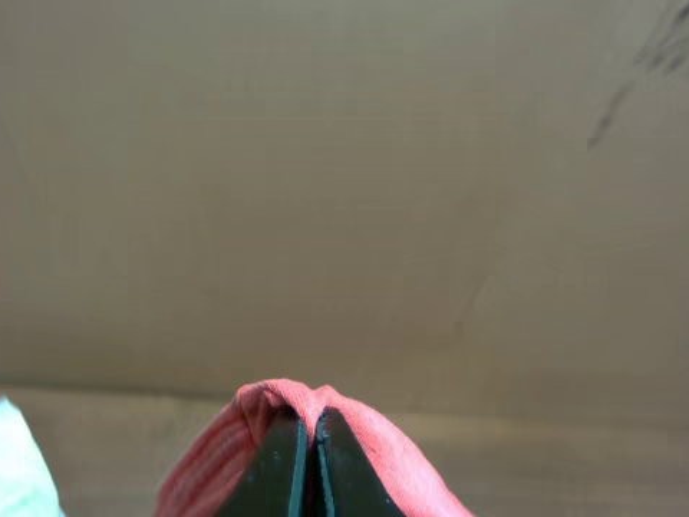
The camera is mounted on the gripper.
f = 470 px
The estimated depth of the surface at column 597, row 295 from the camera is 766 millimeters.
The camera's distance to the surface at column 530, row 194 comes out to 633 millimeters.
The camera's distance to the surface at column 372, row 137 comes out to 550 millimeters.
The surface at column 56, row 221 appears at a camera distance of 553 millimeters.
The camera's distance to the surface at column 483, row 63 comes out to 519 millimeters.
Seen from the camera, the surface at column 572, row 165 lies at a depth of 617 millimeters.
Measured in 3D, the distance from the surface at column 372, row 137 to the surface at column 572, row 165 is 269 millimeters.
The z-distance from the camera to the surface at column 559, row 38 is 516 millimeters.
